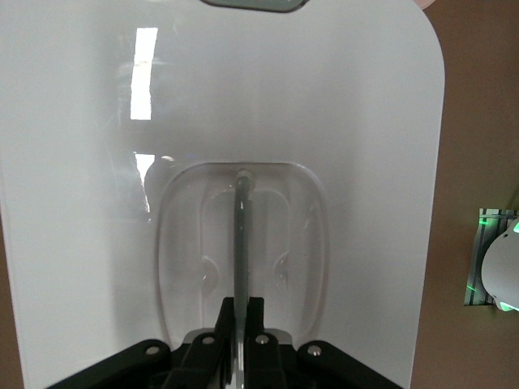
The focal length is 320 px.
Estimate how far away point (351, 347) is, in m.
0.199
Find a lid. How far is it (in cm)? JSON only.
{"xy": [284, 219], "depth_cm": 18.1}
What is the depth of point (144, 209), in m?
0.170
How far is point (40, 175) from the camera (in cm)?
15.4
